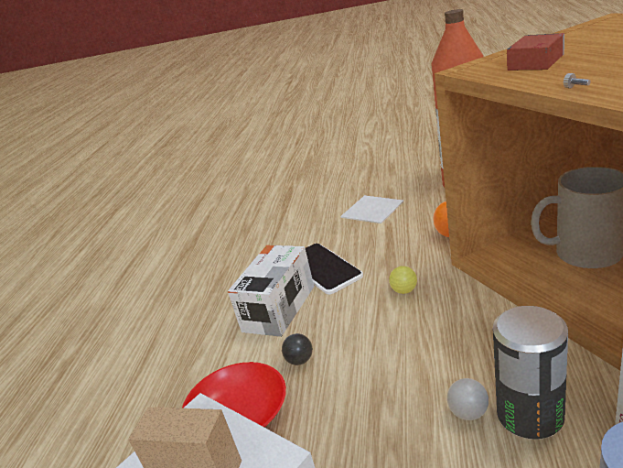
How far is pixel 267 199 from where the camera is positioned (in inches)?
46.53

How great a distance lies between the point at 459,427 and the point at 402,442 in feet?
0.203

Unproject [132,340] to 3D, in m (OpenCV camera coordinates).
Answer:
(-0.267, 0.158, 0.833)

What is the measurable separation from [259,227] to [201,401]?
1.982ft

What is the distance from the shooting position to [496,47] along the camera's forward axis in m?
1.913

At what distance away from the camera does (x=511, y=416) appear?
21.17 inches

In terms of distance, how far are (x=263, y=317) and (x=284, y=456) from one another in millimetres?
346

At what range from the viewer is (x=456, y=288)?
2.559 ft

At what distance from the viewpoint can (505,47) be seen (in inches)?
74.37

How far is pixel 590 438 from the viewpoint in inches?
20.91

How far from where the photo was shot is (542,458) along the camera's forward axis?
523mm

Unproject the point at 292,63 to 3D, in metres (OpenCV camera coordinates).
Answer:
(-0.080, -0.710, 2.337)

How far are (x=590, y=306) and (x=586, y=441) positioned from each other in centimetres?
19.3

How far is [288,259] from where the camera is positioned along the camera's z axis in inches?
31.44
